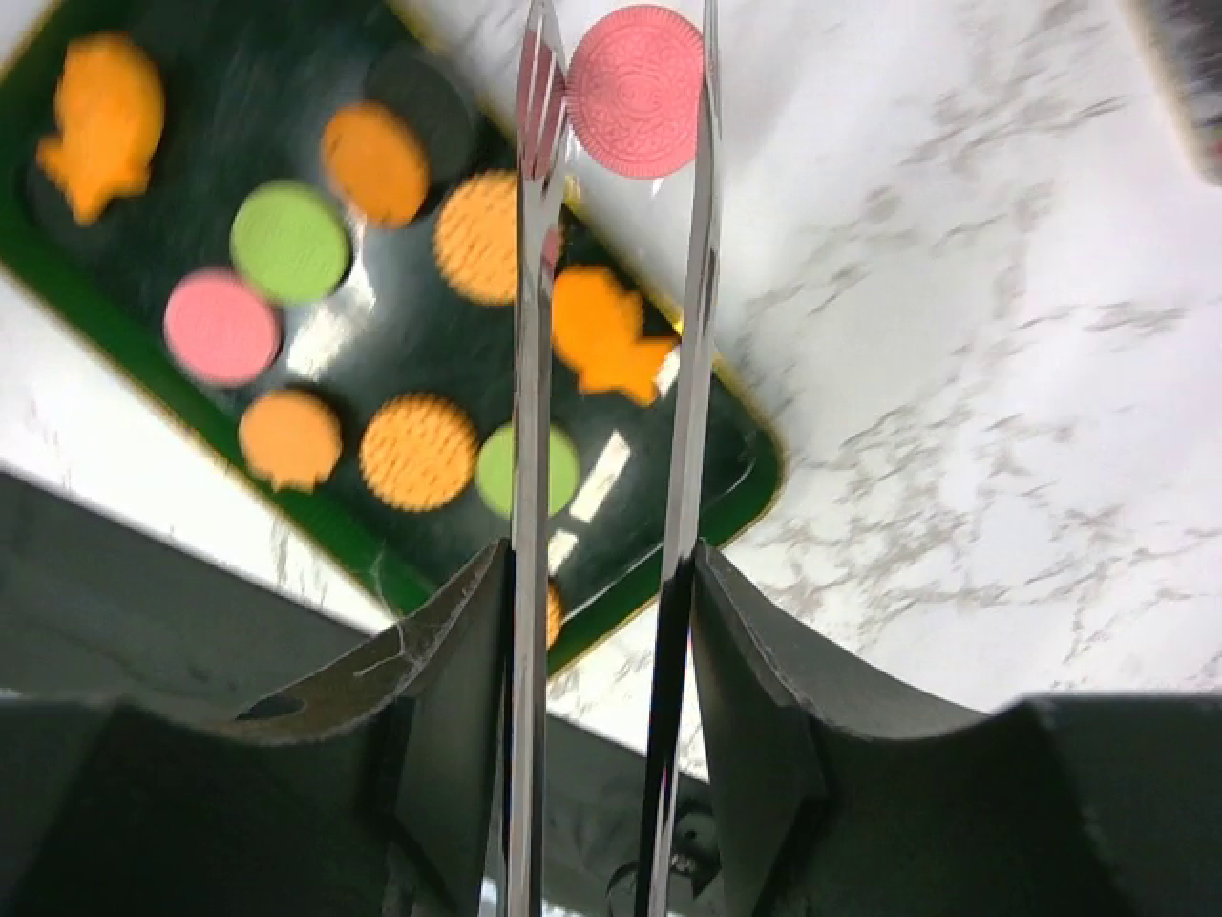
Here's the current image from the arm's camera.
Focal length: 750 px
Going straight from the green cookie at (291,241) to the round pink cookie at (636,90) covers 16.0 centimeters.
A grasp on the ridged orange cookie at (419,451) requires a jaw opening of about 4.9 centimeters.
Looking through the camera, the green cookie at (291,241) is about 28.8 centimeters away.
Of the round pink cookie at (636,90) and the ridged orange cookie at (419,451), nearest the camera position is the round pink cookie.
In the real scene, the orange fish-shaped cookie at (100,119) and the ridged orange cookie at (419,451) are separated by 16.5 centimeters, point to point.
